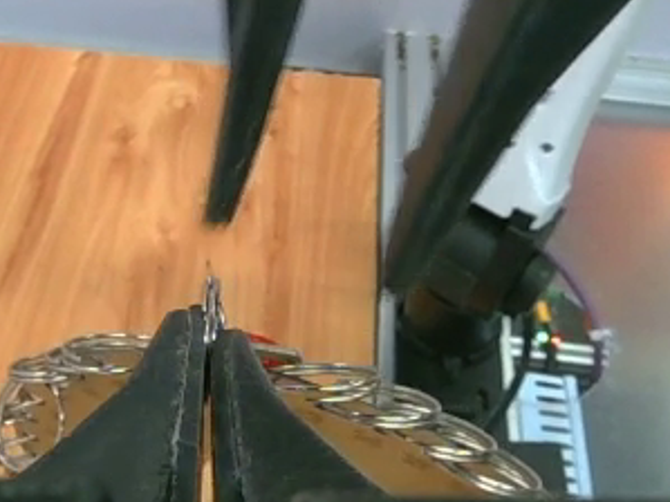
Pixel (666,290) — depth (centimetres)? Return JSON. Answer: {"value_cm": 65.9}
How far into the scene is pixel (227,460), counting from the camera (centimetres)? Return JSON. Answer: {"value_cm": 8.6}
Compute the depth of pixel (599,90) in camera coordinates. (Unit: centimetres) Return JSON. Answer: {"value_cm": 45.3}
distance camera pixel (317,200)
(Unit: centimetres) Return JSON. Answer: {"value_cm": 67.1}
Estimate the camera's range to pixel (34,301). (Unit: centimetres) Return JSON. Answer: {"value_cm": 58.1}
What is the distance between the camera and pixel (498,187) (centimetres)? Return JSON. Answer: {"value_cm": 46.6}
